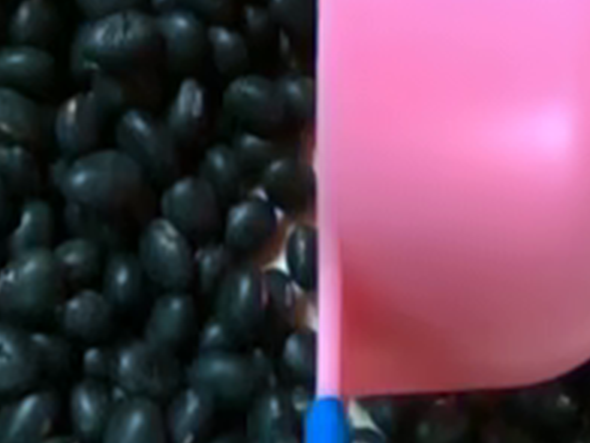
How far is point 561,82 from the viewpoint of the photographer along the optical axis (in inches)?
3.65

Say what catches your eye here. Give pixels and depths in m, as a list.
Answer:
- pink scoop (495, 64): 0.093 m

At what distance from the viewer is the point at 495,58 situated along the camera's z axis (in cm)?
9.3

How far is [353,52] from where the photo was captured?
0.093m

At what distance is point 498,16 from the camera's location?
9.3cm

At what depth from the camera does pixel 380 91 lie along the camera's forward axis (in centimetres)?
9.3
